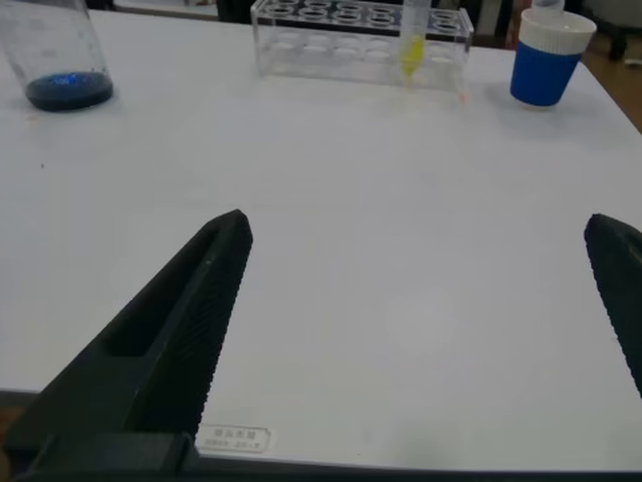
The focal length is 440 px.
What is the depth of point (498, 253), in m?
0.318
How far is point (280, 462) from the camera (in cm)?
20.2
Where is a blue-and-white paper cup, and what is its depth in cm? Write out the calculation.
Position in the image: (554, 35)
Opposite edges: (517, 53), (576, 62)
Size in pixels = √((576 − 517)² + (62 − 53)²) = 60 px
Actual size ≈ 6.2 cm
Depth = focal length × actual size / size in pixels = 440 × 6.2 / 60 = 45.5 cm
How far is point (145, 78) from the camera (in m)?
0.475
